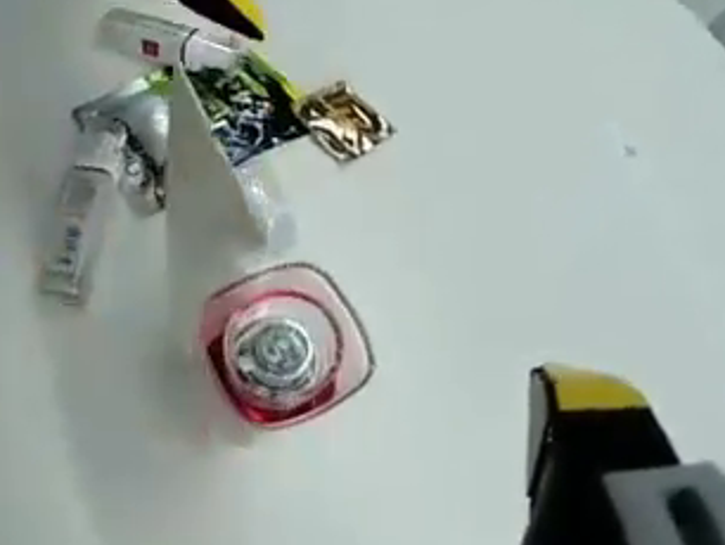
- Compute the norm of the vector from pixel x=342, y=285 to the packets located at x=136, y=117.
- Around 18.7 centimeters.
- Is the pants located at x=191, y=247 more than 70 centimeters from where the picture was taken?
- The camera can't see the pants from here.
